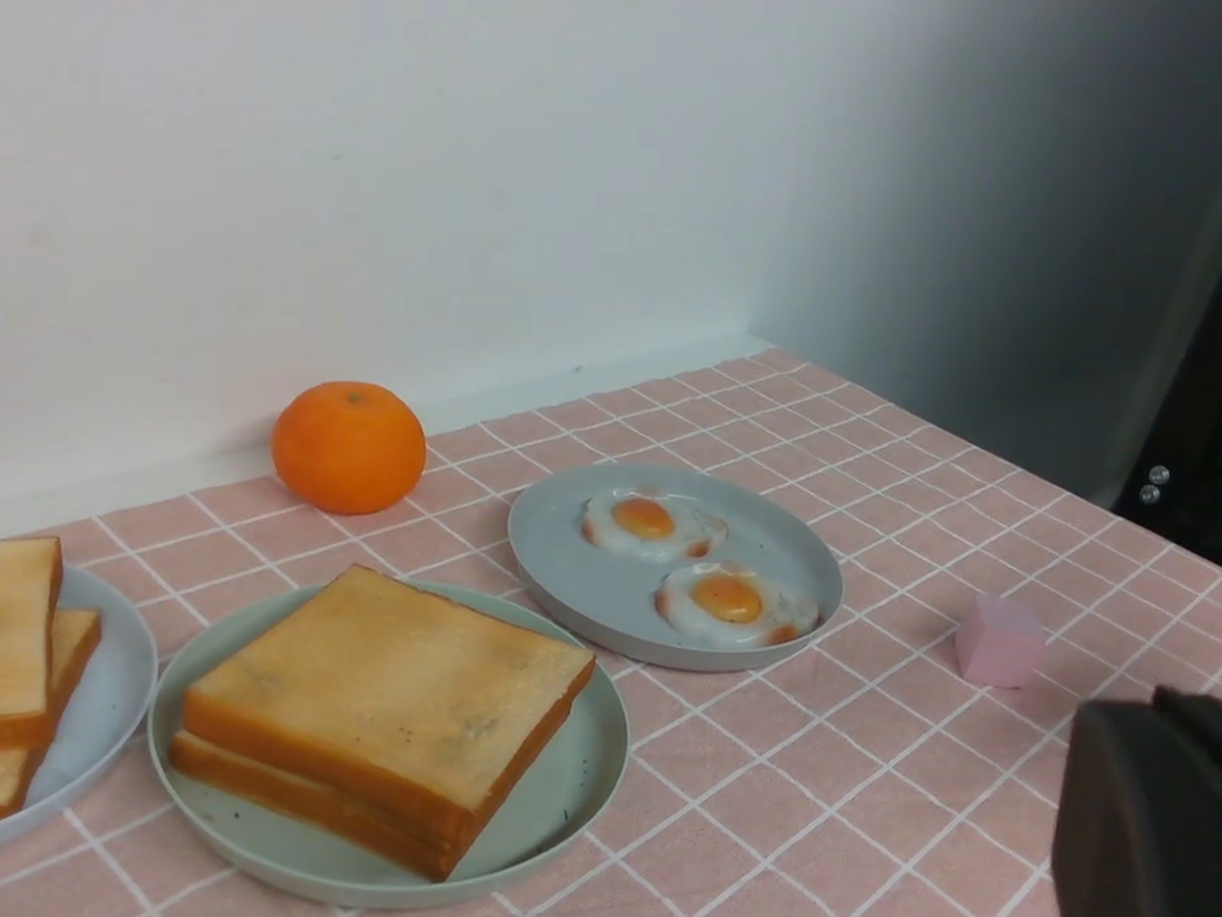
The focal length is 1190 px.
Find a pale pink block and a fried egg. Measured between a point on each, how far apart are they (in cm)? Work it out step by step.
Pale pink block: at (998, 637), depth ≈ 61.7 cm
Fried egg: at (723, 604), depth ≈ 61.6 cm
Difference in the image plane ≈ 14.4 cm
Depth difference = 61.7 − 61.6 = 0.1 cm
Distance = √(difference in the image plane² + depth difference²) = √(14.4² + 0.1²) = 14.4 cm
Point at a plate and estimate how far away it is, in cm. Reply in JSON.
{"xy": [278, 847], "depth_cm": 42.3}
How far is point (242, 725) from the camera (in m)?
0.421
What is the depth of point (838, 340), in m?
1.082
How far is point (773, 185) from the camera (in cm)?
90.2
